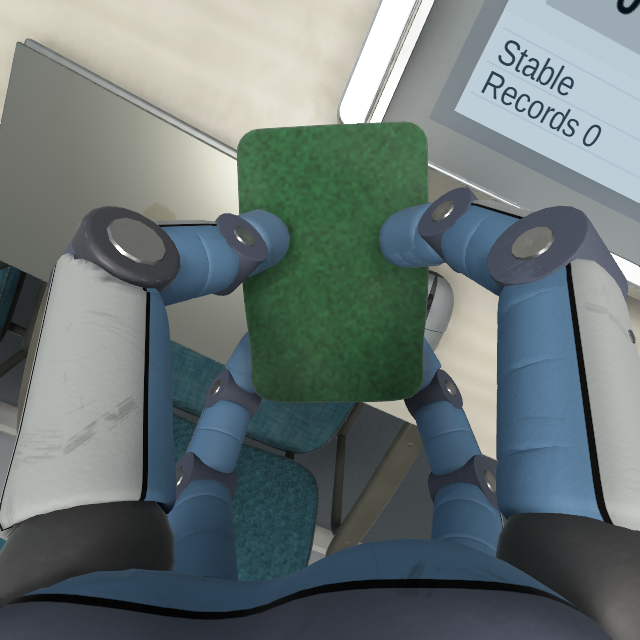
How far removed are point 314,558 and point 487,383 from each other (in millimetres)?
1194

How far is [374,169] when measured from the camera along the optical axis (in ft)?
0.414

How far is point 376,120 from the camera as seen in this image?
25.3 cm

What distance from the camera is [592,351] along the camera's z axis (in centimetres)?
5.0

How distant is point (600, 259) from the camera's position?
0.062 metres

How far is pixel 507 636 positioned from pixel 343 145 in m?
0.129

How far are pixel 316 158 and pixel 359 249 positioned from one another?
3.4cm

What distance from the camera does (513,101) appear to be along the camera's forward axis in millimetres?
245

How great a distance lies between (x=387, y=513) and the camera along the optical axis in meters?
1.390

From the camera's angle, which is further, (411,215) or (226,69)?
(226,69)

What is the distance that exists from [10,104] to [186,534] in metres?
0.399

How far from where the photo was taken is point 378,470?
54.8cm

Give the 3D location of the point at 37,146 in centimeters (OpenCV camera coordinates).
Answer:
(-24.9, -15.3, 33.2)

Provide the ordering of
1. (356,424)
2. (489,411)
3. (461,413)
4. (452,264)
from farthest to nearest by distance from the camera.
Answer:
1. (356,424)
2. (489,411)
3. (461,413)
4. (452,264)

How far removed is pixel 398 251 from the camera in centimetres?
11.3

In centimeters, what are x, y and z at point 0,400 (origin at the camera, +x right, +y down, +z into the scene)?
(-110.6, 27.9, 130.3)

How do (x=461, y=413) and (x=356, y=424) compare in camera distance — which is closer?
(x=461, y=413)

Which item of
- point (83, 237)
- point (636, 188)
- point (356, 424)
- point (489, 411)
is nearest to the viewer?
point (83, 237)

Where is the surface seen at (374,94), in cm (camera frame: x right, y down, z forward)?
(2.3, -9.7, 16.1)

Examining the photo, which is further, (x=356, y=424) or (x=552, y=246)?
(x=356, y=424)

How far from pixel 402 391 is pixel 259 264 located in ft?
0.220

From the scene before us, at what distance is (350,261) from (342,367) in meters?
0.036

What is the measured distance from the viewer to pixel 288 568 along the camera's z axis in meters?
0.548
